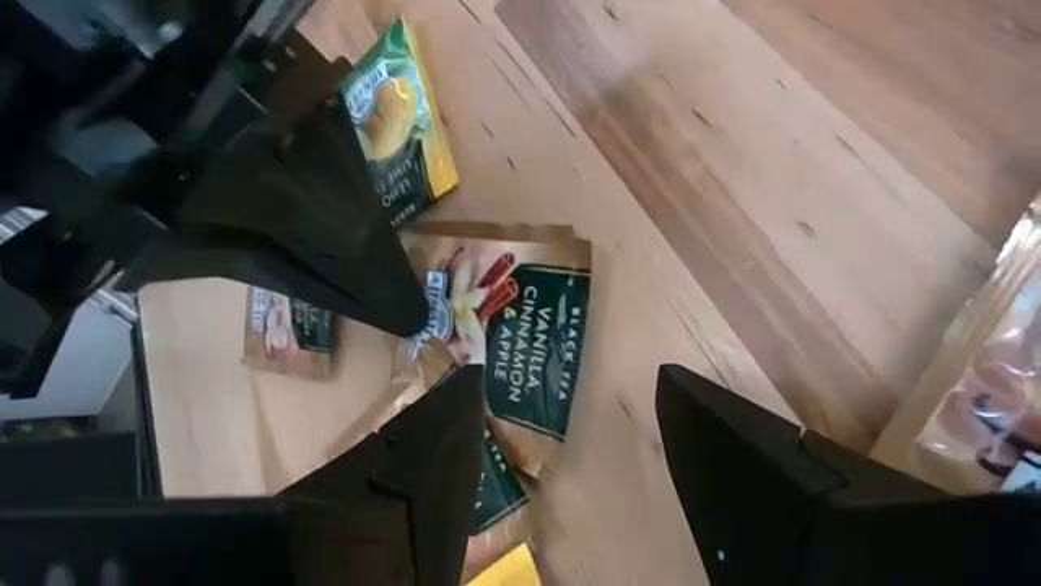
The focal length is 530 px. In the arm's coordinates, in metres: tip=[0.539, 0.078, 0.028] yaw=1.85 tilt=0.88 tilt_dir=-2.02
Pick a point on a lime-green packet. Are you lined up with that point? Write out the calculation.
Lime-green packet: at (387, 95)
Going straight down, the gripper lands at: (637, 383)
Error right in the image ≈ -0.093 m
Error up in the image ≈ 0.107 m
Image right, in the arm's axes = (cos(yaw), sin(yaw)) = (cos(1.85), sin(1.85)) = (-0.276, 0.961)
Image up, in the arm's axes = (-sin(yaw), cos(yaw)) = (-0.961, -0.276)
Move = error right × image right + error up × image up = -0.093 × (-0.276, 0.961) + 0.107 × (-0.961, -0.276) = (-0.077, -0.119) m
Goal = tip + move = (0.539, 0.078) + (-0.077, -0.119) = (0.462, -0.041) m
Distance to move = √((-0.077)² + (-0.119)²) = 0.142 m
Lined up (within 0.02 m)? 0.142 ≥ 0.02, so no
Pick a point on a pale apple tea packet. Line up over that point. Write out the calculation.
Pale apple tea packet: at (290, 327)
Going straight down, the gripper lands at: (637, 383)
Error right in the image ≈ -0.159 m
Error up in the image ≈ 0.025 m
Image right, in the arm's axes = (cos(yaw), sin(yaw)) = (cos(1.85), sin(1.85)) = (-0.276, 0.961)
Image up, in the arm's axes = (-sin(yaw), cos(yaw)) = (-0.961, -0.276)
Move = error right × image right + error up × image up = -0.159 × (-0.276, 0.961) + 0.025 × (-0.961, -0.276) = (0.020, -0.160) m
Goal = tip + move = (0.539, 0.078) + (0.020, -0.160) = (0.559, -0.082) m
Distance to move = √(0.020² + (-0.160)²) = 0.161 m
Lined up before moving (within 0.02 m)? 0.161 ≥ 0.02, so no
